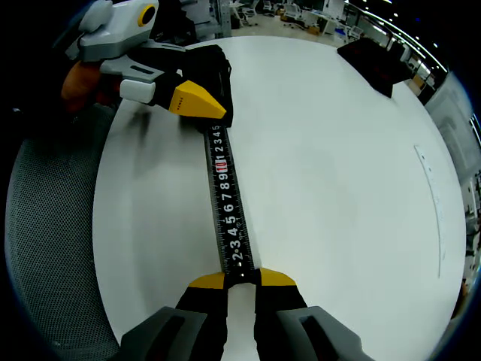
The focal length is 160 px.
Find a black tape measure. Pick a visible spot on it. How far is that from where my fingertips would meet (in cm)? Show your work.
Where the fingertips would meet: pixel (246, 264), depth ≈ 12.5 cm
Black tape measure: pixel (229, 219), depth ≈ 11.6 cm
Ahead = object depth - fingertip depth = 11.6 - 12.5 = -0.9 cm
Right of the fingertips ≈ -1.3 cm
Down from the fingertips ≈ -4.1 cm
Straight-line distance = √(ahead² + right² + down²) = √((-0.9)² + (-1.3)² + (-4.1)²) = 4.4 cm
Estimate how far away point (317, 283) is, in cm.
11.8
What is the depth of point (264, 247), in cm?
13.0
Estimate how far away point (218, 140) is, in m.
0.143
